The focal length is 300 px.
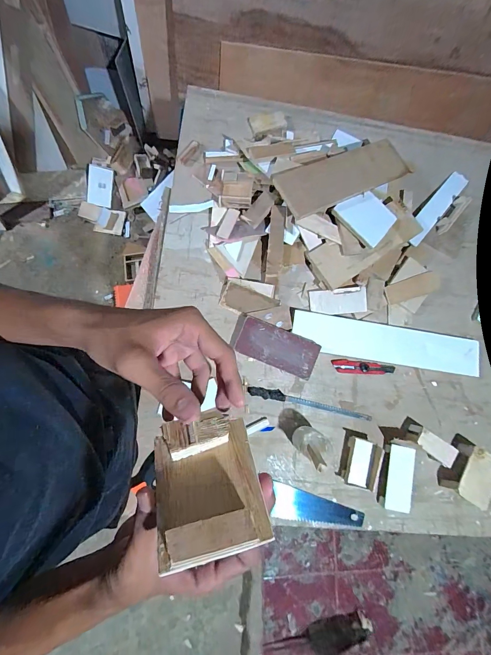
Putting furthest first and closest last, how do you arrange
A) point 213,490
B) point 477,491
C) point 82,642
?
point 82,642 → point 477,491 → point 213,490

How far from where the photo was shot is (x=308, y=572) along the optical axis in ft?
3.856

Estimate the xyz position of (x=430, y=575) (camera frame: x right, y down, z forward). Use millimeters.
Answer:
(737, 987, 1203)

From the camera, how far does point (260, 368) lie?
0.738m

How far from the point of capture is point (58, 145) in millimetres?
1407

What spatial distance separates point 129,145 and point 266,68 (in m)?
0.723

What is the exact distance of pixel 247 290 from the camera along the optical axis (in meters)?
0.745

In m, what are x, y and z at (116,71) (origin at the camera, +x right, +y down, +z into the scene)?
(-0.546, -1.081, 1.276)

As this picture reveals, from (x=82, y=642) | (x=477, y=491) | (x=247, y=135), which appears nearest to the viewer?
(x=477, y=491)

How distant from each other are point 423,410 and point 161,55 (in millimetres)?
1517

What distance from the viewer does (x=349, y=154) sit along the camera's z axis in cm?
76.5

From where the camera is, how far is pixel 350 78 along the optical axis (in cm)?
117.2

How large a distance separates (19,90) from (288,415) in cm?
161.3

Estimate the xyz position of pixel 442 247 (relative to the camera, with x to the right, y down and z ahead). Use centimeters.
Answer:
(54.7, -22.3, 83.9)

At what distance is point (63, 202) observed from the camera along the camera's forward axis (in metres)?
1.455

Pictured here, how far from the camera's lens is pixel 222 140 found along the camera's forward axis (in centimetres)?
84.2

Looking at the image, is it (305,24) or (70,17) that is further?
(70,17)

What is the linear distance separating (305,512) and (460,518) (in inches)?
15.00

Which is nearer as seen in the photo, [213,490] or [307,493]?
[213,490]

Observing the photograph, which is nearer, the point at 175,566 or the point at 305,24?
the point at 175,566

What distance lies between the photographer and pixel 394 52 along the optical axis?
110.7 centimetres

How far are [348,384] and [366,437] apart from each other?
5.15 inches

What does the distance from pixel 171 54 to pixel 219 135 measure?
601mm
